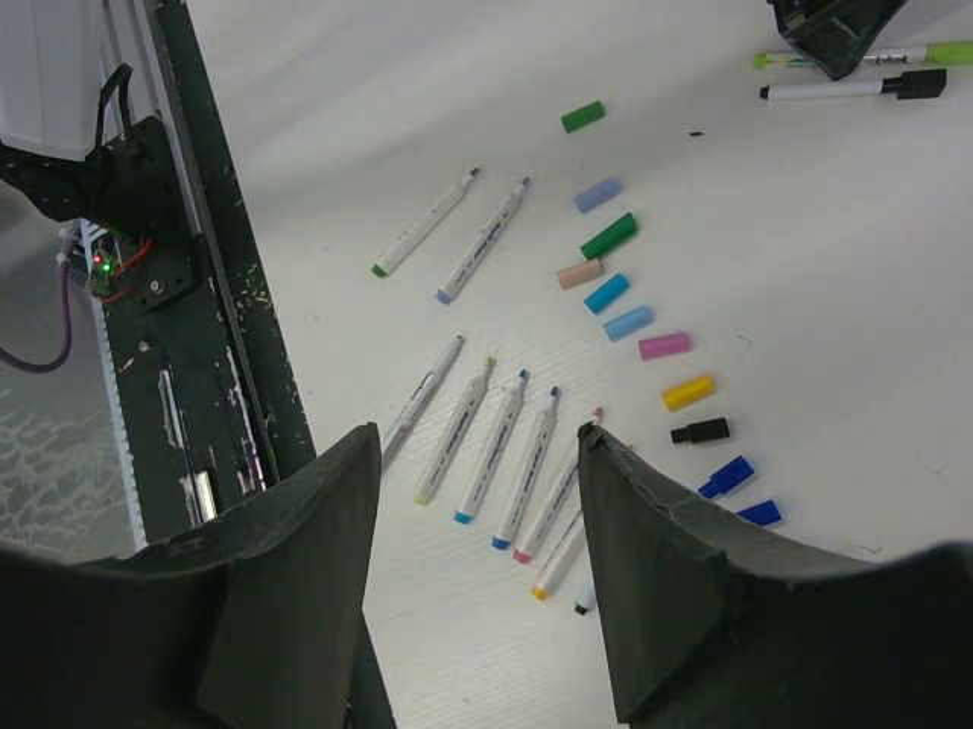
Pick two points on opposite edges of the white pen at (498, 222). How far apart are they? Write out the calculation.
Physical span ≈ 11.4 cm
Edge pixels: (441, 302), (530, 179)
Span in pixels = √((530 - 441)² + (302 - 179)²) = 152 px
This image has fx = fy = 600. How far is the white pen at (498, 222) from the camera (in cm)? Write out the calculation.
Distance from the camera = focal length · physical span / span in pixels = 600 · 11.4 / 152 = 45.0 cm
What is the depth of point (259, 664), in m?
0.07
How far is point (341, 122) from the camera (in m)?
0.51
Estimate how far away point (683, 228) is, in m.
0.40
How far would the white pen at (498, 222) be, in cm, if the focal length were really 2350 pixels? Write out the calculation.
Distance from the camera = focal length · physical span / span in pixels = 2350 · 11.4 / 152 = 176.2 cm
